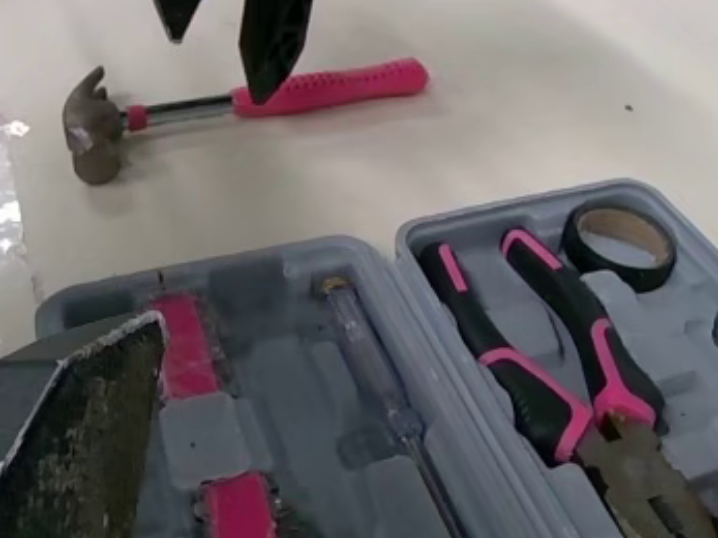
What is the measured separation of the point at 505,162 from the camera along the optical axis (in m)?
0.39

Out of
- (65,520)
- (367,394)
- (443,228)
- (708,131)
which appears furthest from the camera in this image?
(708,131)

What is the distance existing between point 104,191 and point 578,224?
203 mm

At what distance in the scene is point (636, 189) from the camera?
0.34 m

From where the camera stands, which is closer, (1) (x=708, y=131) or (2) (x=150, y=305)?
(2) (x=150, y=305)

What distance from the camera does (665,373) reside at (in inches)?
11.09

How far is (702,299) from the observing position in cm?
31.4

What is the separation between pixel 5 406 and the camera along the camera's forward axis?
0.221 ft

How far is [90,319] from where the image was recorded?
0.28 meters

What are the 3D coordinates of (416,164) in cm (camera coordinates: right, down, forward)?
(2.7, -5.0, 38.5)

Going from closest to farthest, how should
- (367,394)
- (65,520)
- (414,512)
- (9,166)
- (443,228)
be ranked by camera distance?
(65,520)
(414,512)
(367,394)
(443,228)
(9,166)

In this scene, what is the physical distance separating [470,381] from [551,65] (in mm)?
268

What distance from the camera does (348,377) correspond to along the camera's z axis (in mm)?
273

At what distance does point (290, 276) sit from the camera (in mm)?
298

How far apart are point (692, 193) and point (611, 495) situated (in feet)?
0.66

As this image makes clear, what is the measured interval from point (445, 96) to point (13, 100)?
0.727ft

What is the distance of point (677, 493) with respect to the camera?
23.8 centimetres

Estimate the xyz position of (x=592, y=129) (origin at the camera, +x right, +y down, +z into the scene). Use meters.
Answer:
(0.120, -0.072, 0.419)

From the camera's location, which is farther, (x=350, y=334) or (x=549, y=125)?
(x=549, y=125)

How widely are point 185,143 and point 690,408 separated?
0.25 meters

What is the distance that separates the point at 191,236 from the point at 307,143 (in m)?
0.08

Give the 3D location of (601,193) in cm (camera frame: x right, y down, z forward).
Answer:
(10.1, -3.2, 33.9)
